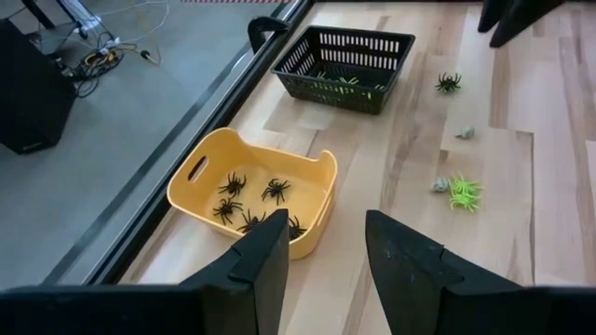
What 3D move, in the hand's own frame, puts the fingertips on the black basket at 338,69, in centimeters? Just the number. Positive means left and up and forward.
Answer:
-4.4, 4.4, 36.9
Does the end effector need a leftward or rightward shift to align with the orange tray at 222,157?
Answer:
left
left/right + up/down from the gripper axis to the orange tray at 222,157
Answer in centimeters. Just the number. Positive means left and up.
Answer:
10.0, -4.8
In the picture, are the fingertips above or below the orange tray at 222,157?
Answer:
below
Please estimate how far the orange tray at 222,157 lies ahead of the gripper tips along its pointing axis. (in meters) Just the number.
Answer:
0.231
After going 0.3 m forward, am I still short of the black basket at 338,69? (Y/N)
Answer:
Y
